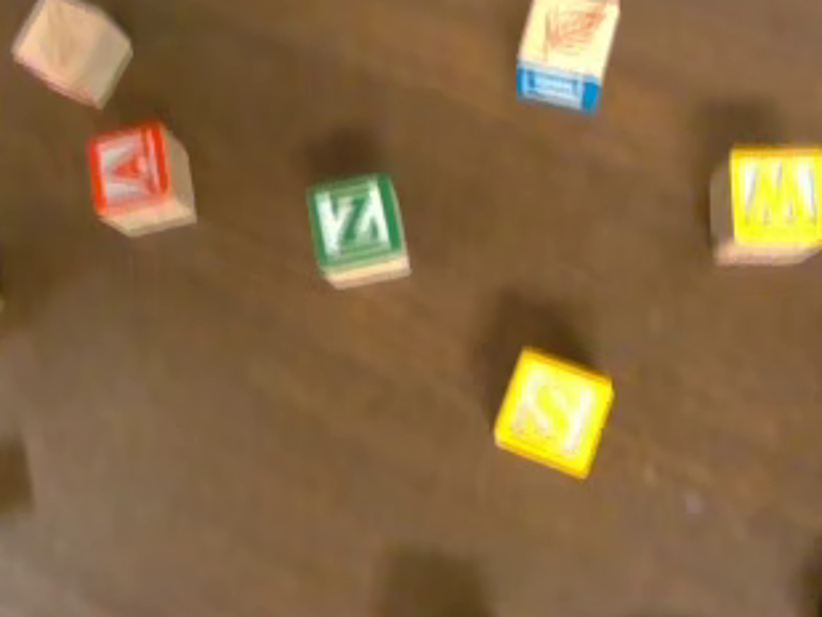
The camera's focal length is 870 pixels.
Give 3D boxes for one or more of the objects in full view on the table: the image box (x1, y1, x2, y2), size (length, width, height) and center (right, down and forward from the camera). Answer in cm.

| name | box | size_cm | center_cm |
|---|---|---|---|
| plain wooden block | [88, 122, 197, 237] | [3.4, 3.2, 3.2] | [-10.3, -4.9, 32.9] |

